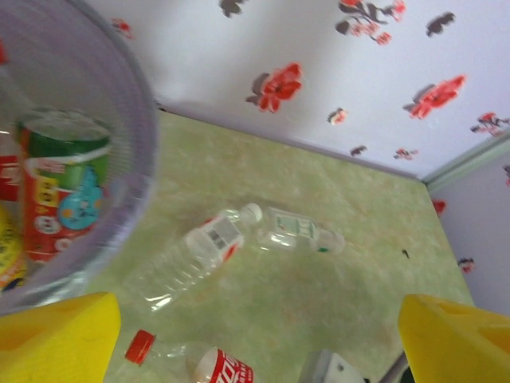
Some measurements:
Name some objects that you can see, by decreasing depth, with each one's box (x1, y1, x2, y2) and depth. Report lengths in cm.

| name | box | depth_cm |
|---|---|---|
| clear plastic bottle | [257, 207, 345, 254] | 48.5 |
| clear plastic bottle | [123, 203, 262, 312] | 38.3 |
| yellow container | [0, 204, 27, 291] | 26.3 |
| clear plastic bottle | [0, 128, 20, 216] | 25.7 |
| mesh basket | [0, 0, 157, 314] | 23.1 |
| green and red can | [16, 108, 111, 262] | 21.8 |
| yellow container | [0, 293, 120, 383] | 7.4 |
| yellow container | [398, 294, 510, 383] | 7.4 |

